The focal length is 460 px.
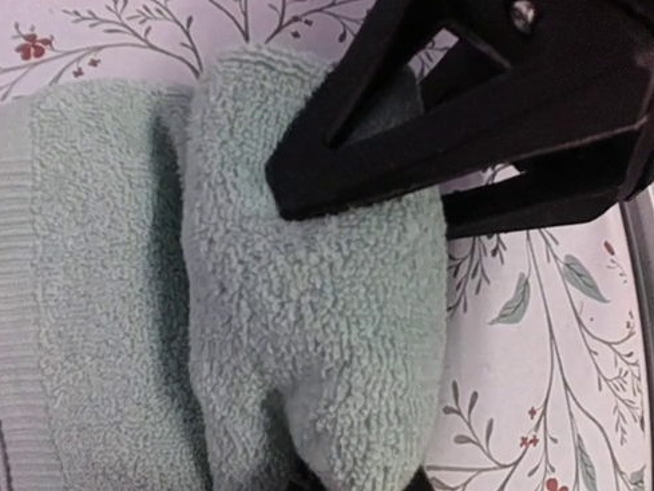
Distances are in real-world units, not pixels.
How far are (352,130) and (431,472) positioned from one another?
10.1 centimetres

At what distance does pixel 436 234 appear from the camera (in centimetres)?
9.9

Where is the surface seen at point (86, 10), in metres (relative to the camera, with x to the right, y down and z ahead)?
(-0.088, -0.085, 0.135)

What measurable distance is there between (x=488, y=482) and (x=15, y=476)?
0.138 meters

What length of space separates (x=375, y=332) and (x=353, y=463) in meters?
0.025

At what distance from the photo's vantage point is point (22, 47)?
0.400ft

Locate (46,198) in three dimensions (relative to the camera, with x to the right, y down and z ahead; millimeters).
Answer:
(-74, -12, 105)

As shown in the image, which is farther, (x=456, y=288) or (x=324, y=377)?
(x=456, y=288)

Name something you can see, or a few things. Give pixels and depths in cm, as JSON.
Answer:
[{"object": "counter", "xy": [562, 377], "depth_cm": 15.3}, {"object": "green towel", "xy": [321, 337], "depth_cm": 8.4}]

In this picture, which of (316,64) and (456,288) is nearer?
(316,64)

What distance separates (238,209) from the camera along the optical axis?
0.308ft

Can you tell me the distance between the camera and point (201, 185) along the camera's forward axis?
0.315ft

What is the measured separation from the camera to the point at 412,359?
0.087 m

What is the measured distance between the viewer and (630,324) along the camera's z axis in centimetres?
17.9

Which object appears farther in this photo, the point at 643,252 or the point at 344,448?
the point at 643,252

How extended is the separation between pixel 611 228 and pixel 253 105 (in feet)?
0.615

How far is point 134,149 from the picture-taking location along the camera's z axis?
4.69 inches

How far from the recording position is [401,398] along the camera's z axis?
0.270ft
